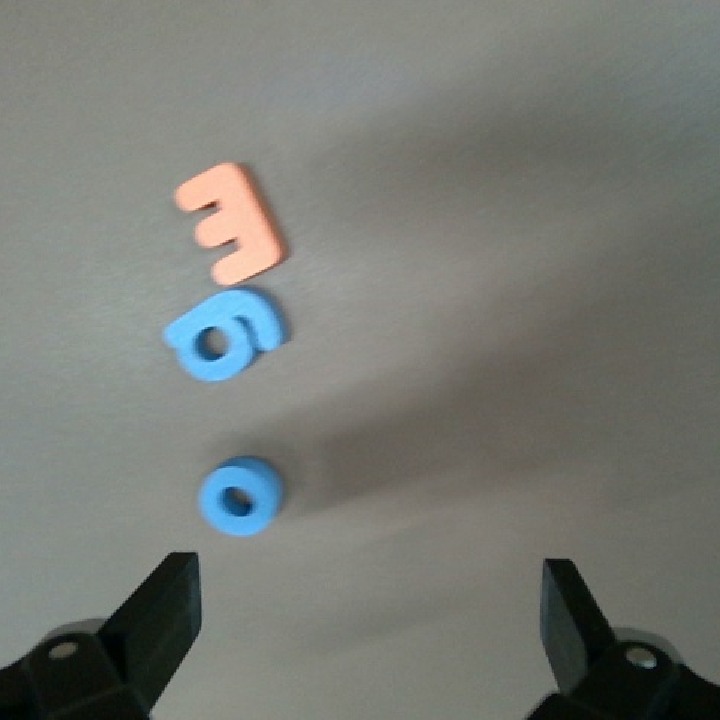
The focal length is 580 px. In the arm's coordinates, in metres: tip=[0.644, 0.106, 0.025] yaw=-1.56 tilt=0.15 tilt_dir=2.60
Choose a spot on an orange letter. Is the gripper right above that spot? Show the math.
Orange letter: at (225, 186)
Where the gripper would land: (385, 529)
Offset right in the picture: about -0.042 m
Offset up in the picture: about 0.111 m
Picture right, in the arm's axes = (cos(yaw), sin(yaw)) = (cos(-1.56), sin(-1.56)) = (0.011, -1.000)
Picture up, in the arm's axes = (-sin(yaw), cos(yaw)) = (1.000, 0.011)
Move = offset right * picture right + offset up * picture up = -0.042 * (0.011, -1.000) + 0.111 * (1.000, 0.011) = (0.111, 0.043) m
Goal = tip + move = (0.644, 0.106) + (0.111, 0.043) = (0.755, 0.149) m
Length of the move = sqrt(0.111^2 + 0.043^2) = 0.119 m
Lined up (within 0.02 m)? 0.119 >= 0.02, so no
